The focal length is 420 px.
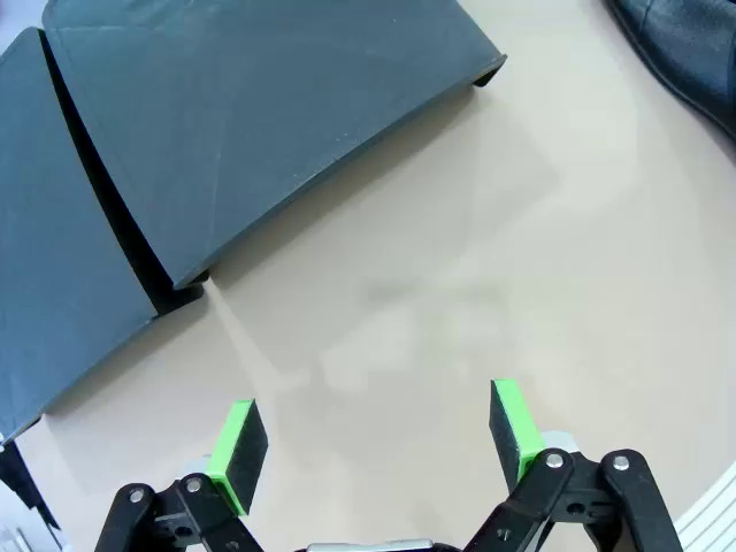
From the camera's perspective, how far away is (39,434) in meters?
0.285

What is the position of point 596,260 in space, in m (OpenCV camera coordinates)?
(0.138, -0.014, 0.230)

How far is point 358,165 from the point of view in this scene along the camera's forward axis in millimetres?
258

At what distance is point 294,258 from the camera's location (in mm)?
259

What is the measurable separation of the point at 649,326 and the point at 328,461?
22.0cm

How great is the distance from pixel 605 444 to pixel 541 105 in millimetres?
223

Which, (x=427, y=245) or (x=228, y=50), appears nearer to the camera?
(x=228, y=50)

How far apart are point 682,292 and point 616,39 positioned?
0.193m

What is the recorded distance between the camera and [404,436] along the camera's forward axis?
23.9 cm

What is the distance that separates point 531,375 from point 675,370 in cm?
10.3

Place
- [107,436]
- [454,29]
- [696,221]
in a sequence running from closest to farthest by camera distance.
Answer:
[454,29] → [696,221] → [107,436]

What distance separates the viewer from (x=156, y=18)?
0.187m

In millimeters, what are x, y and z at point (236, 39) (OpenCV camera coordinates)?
(-72, -130, 189)

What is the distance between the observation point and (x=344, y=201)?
0.258m

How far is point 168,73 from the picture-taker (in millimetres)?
191

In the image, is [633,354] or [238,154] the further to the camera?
[633,354]

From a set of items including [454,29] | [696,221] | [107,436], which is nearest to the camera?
[454,29]

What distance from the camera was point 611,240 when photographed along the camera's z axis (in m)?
0.230

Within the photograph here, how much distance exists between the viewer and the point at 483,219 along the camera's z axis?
0.244m

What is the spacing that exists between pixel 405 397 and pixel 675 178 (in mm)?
234

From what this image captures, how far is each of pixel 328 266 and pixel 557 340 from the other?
14.6 cm

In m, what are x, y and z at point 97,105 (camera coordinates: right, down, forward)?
(-0.162, -0.105, 0.193)

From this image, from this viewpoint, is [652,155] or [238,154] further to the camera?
[652,155]
